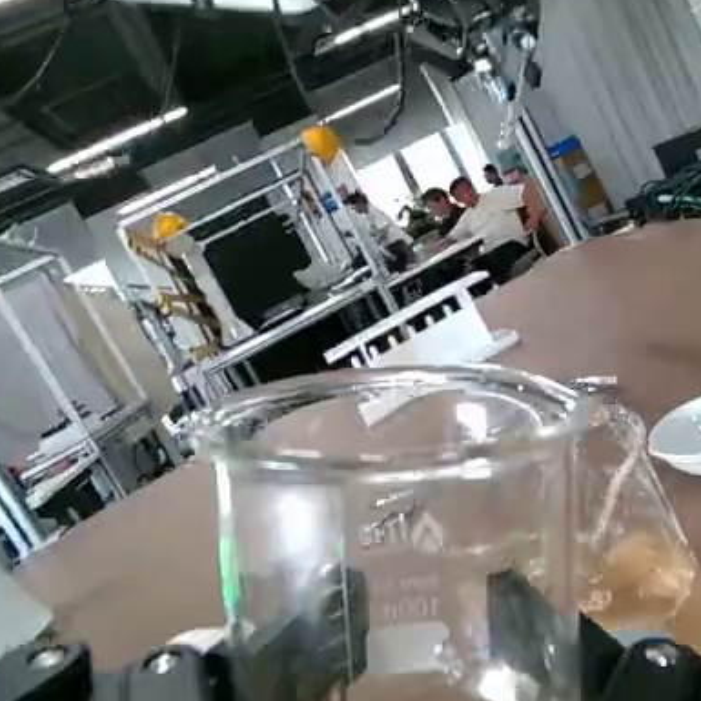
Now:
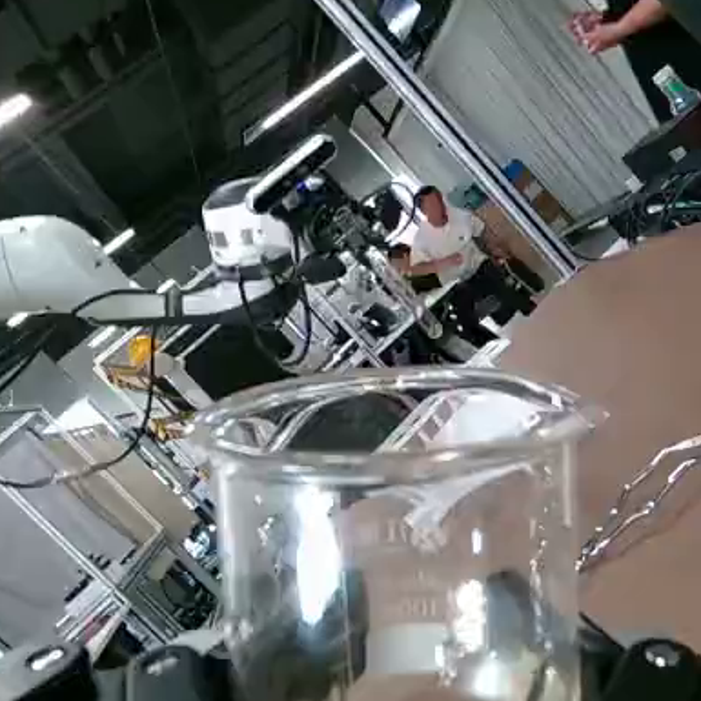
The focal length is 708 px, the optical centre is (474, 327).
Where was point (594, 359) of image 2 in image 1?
[561, 312]
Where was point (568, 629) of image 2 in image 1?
on the gripper
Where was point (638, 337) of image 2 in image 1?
[604, 301]
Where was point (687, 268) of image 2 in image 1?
[669, 253]
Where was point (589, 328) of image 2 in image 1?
[569, 288]
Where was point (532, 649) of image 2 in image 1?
moved
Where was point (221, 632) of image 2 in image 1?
on the gripper
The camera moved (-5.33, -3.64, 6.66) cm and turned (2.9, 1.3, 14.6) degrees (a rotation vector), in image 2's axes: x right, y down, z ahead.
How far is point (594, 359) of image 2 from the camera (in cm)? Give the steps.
In image 1: (561, 312)
Lens distortion: small
With the camera's turn undone = (561, 312) rotated by (-2.9, -1.3, -14.6) degrees = (543, 328)
Disparity in x = 543 − 594 = -51 px
Pixels from centre = 543 − 474 = 69 px
Depth = (focal length × move right − pixels from centre × move ahead) ÷ disparity = (708 × (-5.33) − 69 × 6.66) ÷ (-51) = (-3773.64 − 459.54) ÷ (-51) = -4233.18 ÷ (-51) = 83.0 cm
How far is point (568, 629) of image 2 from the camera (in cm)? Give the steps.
In image 1: it moves with the camera, so can't triangulate
Depth by eye ≈ 10.8 cm
